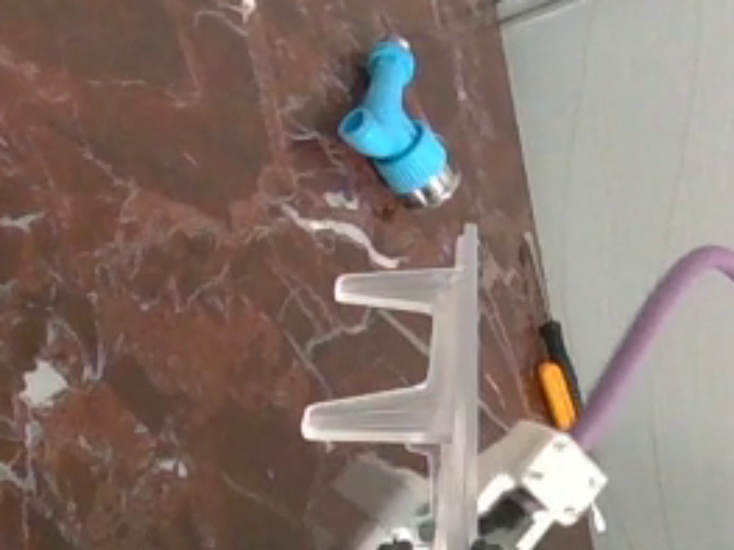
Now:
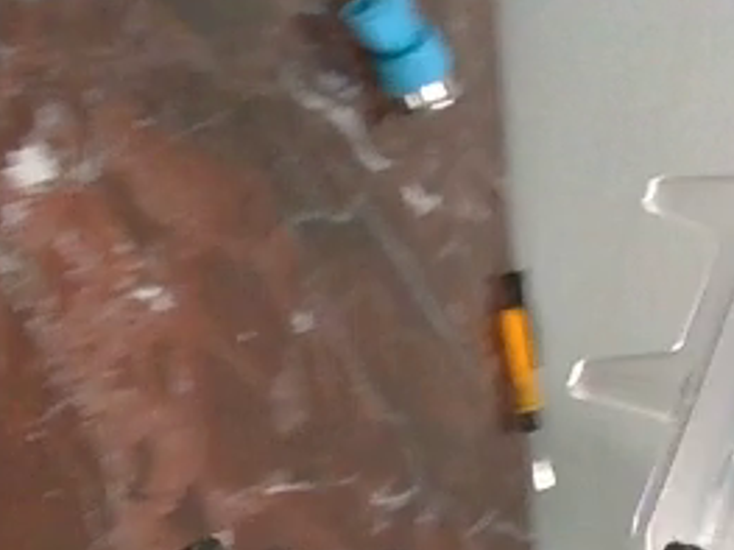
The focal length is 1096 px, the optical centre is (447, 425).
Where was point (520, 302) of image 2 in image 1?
[556, 354]
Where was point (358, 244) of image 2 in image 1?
[379, 348]
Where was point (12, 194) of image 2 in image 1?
[27, 415]
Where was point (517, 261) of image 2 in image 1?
[551, 307]
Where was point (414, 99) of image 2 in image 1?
[419, 194]
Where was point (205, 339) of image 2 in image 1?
[230, 489]
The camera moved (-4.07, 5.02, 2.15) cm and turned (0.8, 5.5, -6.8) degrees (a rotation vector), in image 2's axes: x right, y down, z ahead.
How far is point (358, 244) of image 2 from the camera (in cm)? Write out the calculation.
Match in image 1: (379, 348)
Lens distortion: small
Corrected for the turn = (379, 348) rotated by (-0.8, -5.5, 6.8) degrees = (282, 349)
Shift in y = 349 − 244 = 105 px
Pixels from centre = 349 − 425 = -76 px
Depth = (focal length × move down − pixels from centre × move ahead) / shift = (1096 × 5.02 − (-76) × 2.15) / 105 = (5501.92 − (-163.4)) / 105 = 5665.32 / 105 = 54.0 cm
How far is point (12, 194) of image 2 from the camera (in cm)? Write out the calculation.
Match in image 1: (27, 415)
Lens distortion: small
Corrected for the turn = (27, 415) rotated by (-0.8, -5.5, 6.8) degrees = (-95, 372)
Shift in y = 372 − 194 = 178 px
Pixels from centre = 372 − 425 = -53 px
Depth = (focal length × move down − pixels from centre × move ahead) / shift = (1096 × 5.02 − (-53) × 2.15) / 178 = (5501.92 − (-113.95)) / 178 = 5615.87 / 178 = 31.5 cm
